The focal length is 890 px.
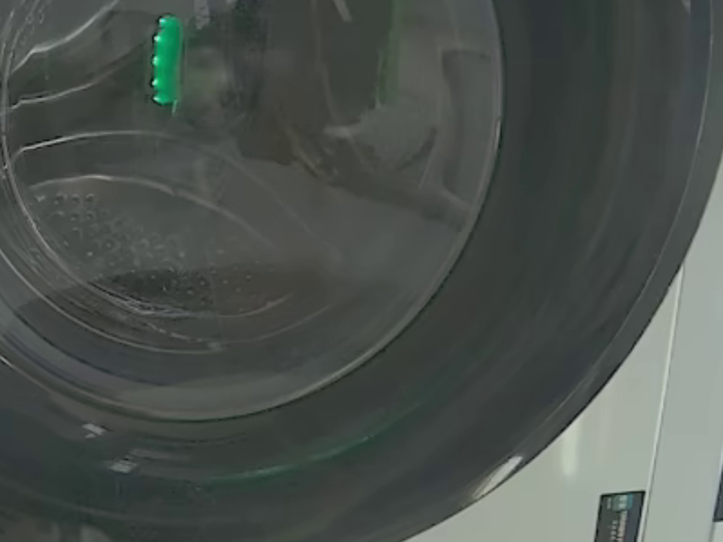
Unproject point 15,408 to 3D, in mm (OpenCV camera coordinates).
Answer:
(-194, 75, 485)

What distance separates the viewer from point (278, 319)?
1.665 feet

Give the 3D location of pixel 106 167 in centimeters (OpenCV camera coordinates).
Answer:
(-13.5, -5.9, 48.6)

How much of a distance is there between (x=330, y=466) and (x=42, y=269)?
193 mm

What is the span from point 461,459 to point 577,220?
0.126 metres

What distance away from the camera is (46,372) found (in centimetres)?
49.4

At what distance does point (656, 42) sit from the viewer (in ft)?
1.535

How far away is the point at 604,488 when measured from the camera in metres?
0.592

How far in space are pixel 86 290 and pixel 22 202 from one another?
61 millimetres

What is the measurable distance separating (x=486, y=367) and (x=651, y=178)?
0.364 feet

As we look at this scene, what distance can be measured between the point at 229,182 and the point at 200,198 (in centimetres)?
1.8

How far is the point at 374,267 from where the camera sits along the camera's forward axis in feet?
1.672

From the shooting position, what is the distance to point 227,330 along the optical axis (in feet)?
1.663

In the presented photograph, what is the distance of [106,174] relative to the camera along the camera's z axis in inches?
19.15

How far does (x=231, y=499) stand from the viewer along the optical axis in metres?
0.473

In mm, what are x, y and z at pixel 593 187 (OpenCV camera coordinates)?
(103, -35, 479)

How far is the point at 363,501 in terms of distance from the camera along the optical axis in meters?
0.478
